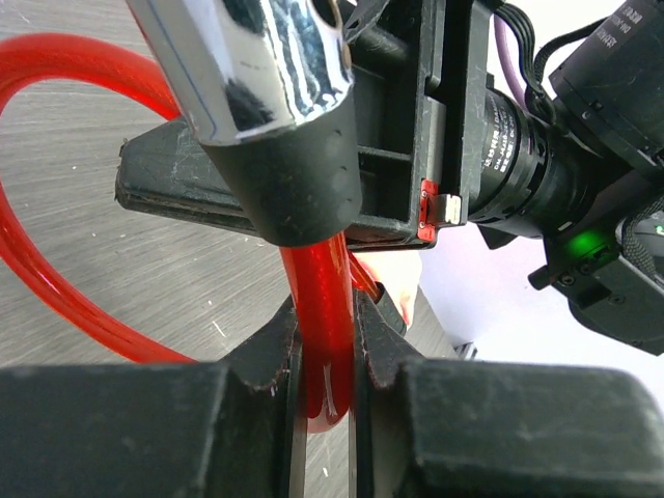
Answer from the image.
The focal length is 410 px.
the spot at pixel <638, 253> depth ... 177 millimetres
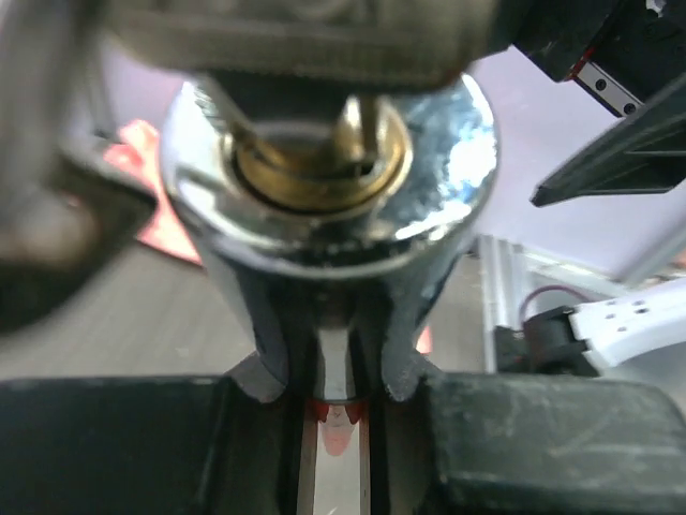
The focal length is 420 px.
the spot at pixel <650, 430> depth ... 32 millimetres
